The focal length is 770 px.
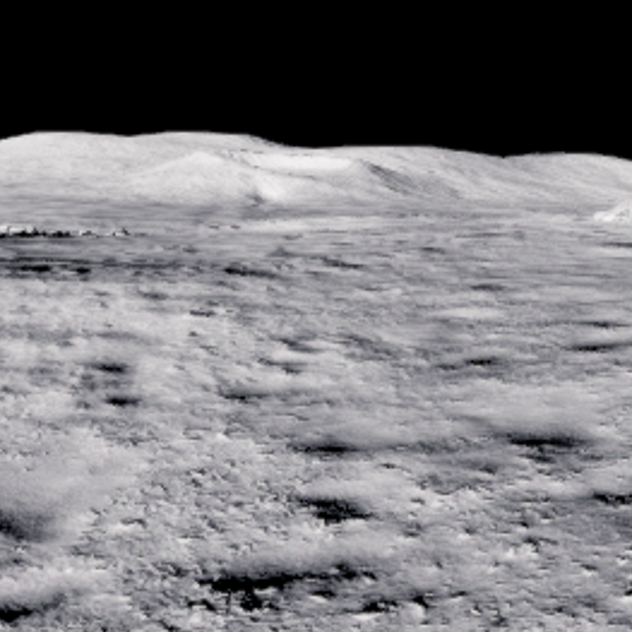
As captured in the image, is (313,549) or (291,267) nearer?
(313,549)

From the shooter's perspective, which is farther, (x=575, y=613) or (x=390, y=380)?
(x=390, y=380)

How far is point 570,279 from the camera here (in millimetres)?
12969

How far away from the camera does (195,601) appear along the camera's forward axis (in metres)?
4.61

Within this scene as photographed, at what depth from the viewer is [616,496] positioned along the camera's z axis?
5173 millimetres

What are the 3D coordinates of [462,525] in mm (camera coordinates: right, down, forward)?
(985, 1353, 5093)

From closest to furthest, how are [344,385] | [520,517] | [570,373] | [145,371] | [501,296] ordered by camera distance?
[520,517]
[570,373]
[344,385]
[145,371]
[501,296]

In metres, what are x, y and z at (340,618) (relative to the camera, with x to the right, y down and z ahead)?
(0.15, 1.54, 4.14)

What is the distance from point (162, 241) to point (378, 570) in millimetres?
26811

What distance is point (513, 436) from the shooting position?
662 cm

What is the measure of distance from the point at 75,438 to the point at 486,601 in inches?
195

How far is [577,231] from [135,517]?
1988 cm

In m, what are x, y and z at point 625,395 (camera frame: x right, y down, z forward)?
(2.96, 0.75, 7.10)

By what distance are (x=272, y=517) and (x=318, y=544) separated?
1.89ft

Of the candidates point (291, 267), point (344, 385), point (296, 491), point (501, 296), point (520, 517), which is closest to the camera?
point (520, 517)

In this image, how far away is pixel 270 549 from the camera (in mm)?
5203

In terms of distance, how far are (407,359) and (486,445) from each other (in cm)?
328

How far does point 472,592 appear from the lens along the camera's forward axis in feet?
13.7

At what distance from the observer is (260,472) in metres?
6.45

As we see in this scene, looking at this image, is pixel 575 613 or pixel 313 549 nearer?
pixel 575 613

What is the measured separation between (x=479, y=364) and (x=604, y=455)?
335 centimetres

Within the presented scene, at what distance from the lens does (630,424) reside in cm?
637

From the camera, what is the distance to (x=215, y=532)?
18.2ft
